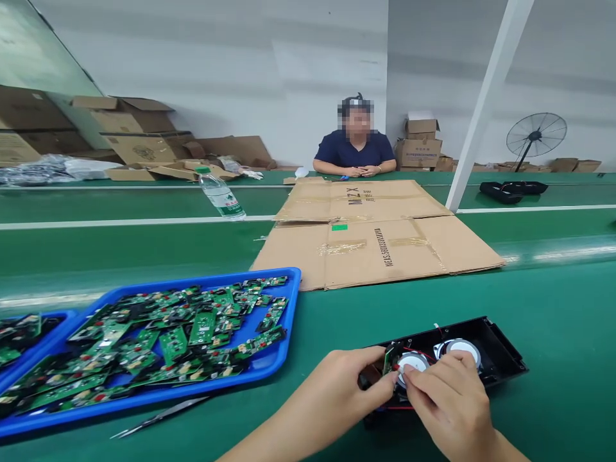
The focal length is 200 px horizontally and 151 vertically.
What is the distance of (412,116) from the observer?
2481mm

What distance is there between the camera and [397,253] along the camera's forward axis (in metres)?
0.519

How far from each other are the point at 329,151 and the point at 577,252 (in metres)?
1.446

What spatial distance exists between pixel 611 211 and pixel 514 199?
1.273 feet

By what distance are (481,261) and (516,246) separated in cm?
25.5

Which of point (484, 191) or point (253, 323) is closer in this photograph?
point (253, 323)

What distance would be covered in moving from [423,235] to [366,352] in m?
0.489

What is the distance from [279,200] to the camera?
3.843 feet

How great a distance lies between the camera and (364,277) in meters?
0.475

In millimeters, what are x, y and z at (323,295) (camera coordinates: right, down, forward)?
(33, 183, 468)

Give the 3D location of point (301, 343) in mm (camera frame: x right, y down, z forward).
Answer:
(-8, 255, 389)

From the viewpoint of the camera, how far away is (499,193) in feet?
2.467

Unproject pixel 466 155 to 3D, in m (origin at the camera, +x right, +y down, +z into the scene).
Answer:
(0.482, -0.333, 0.522)

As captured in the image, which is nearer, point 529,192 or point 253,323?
point 253,323

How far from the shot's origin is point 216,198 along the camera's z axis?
823 mm

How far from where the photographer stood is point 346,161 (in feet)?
4.506

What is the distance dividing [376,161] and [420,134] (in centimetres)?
191.0

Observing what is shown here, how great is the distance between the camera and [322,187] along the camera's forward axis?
3.554ft

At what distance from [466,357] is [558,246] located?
2.303 feet

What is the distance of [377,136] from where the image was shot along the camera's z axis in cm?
126.1
